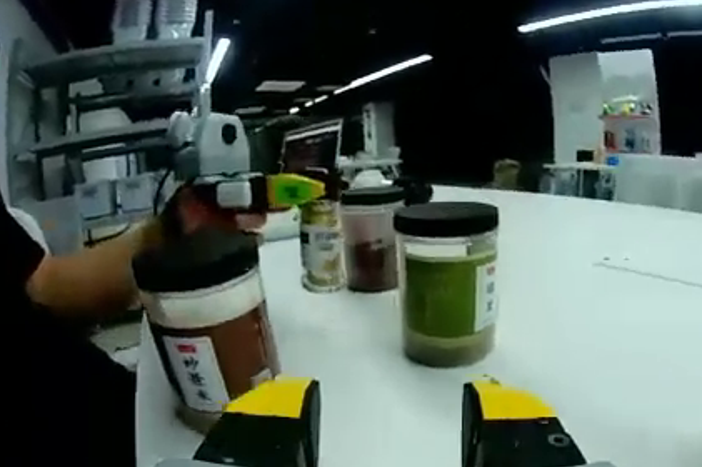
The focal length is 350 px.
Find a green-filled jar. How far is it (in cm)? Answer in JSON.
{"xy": [446, 237], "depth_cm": 24.0}
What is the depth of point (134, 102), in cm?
266.2
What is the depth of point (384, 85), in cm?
528.8
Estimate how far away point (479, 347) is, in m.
0.259
